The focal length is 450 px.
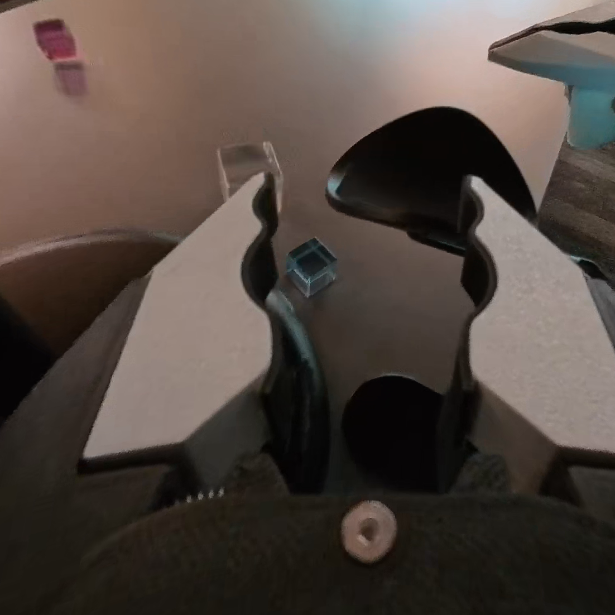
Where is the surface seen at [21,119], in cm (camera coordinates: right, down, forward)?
(-22.9, -15.8, 38.5)

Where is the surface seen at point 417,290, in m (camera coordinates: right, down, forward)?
(0.080, -0.014, 0.311)

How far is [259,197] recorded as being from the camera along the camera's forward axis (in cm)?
12.0

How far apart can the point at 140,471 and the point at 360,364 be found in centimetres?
22.4

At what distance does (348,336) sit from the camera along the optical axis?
0.294 meters

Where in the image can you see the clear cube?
(245,173)

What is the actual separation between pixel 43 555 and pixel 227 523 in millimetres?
22

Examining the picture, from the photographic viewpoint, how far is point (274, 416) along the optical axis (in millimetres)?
78

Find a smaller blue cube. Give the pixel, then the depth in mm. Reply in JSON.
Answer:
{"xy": [312, 273], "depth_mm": 291}

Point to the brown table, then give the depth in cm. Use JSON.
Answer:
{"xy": [419, 14], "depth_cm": 51.6}

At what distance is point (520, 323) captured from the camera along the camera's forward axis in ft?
0.258

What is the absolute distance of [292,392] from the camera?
0.817 feet

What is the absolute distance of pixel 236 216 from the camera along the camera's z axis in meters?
0.113

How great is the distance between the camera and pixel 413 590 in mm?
51

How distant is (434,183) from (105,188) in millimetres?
248

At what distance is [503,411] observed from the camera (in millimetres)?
68
